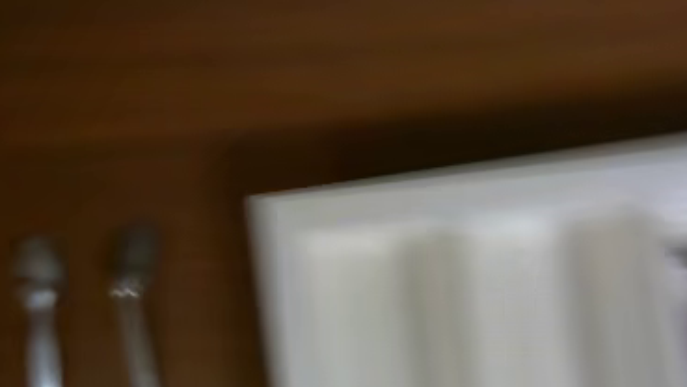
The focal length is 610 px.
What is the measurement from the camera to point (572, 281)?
1.081 ft

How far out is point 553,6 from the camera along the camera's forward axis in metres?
0.349

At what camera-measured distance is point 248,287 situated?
341 millimetres

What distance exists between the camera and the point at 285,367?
0.289m

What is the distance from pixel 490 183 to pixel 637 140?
9.9cm

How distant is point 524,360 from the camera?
328mm

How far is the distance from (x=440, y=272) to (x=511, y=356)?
56 millimetres

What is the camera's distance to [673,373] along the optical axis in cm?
28.0

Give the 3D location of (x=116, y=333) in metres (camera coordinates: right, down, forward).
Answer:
(-0.135, 0.084, 0.341)

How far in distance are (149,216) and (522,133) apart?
0.701 ft

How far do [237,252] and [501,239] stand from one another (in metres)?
0.144

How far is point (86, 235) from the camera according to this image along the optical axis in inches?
13.71

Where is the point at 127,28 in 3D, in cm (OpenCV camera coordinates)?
(-13.2, -10.1, 36.0)

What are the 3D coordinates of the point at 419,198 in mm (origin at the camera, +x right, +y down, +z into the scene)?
(34, 3, 293)

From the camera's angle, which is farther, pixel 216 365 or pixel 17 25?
pixel 17 25

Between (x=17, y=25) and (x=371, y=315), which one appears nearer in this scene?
(x=371, y=315)

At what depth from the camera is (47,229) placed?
1.146ft

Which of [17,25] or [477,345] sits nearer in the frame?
[477,345]

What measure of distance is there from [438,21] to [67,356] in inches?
11.45

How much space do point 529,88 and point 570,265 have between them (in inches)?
3.78

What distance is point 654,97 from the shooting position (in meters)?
0.342
